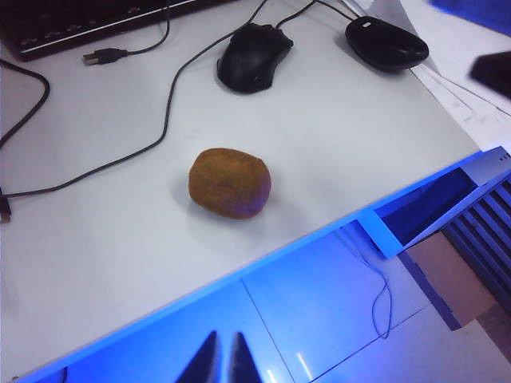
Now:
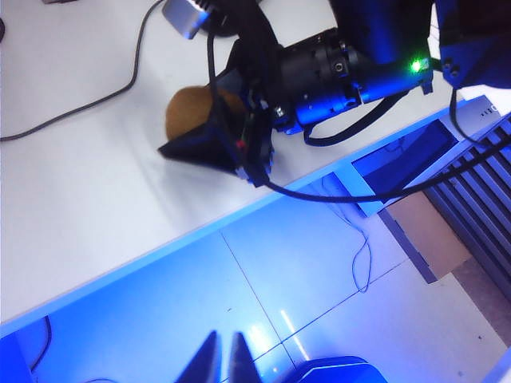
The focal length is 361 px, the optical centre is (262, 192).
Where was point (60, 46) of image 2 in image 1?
[98, 104]
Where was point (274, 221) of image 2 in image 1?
[291, 261]
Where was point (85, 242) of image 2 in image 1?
[113, 291]
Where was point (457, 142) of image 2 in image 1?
[477, 186]
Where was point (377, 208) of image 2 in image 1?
[397, 250]
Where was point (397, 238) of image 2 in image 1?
[418, 282]
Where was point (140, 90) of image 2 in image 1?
[169, 145]
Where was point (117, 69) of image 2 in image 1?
[149, 125]
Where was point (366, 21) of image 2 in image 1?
moved
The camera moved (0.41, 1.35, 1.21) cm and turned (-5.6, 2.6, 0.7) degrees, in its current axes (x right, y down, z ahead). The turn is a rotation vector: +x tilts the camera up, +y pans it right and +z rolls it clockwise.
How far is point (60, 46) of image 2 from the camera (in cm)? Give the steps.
Match in image 1: (98, 104)
Lens distortion: small
With the camera's turn undone = (98, 104) rotated by (5.6, -2.6, -0.7) degrees = (71, 65)
Disparity in y = 65 - 46 = 19 px
Pixels from centre = 65 - 192 = -127 px
Depth = (focal length × move down - pixels from centre × move ahead) / disparity = (361 × 1.35 - (-127) × 1.21) / 19 = (487.35 - (-153.67)) / 19 = 641.02 / 19 = 33.7 cm
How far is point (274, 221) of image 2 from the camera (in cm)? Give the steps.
Match in image 1: (291, 261)
Lens distortion: small
With the camera's turn undone = (291, 261) rotated by (5.6, -2.6, -0.7) degrees = (275, 225)
Disparity in y = 225 - 221 = 4 px, too small to triangulate
Depth ≈ 112.5 cm
